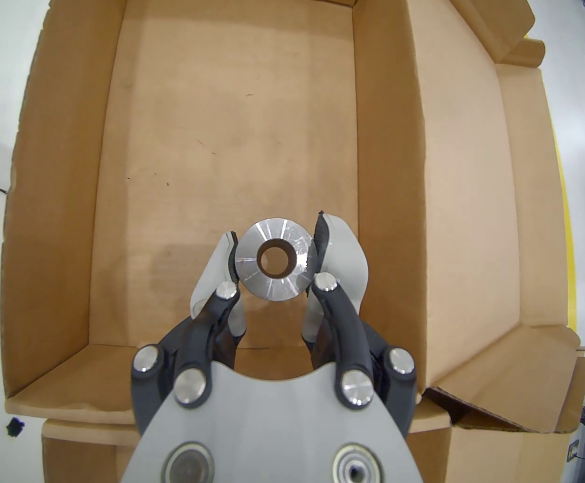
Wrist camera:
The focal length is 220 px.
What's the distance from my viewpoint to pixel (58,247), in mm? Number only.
122
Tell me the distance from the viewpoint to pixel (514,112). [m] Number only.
0.242
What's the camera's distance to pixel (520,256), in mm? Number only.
237
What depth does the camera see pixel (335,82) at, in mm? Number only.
190
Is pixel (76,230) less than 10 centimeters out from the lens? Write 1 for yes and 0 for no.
0
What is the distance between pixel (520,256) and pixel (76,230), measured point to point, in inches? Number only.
16.0
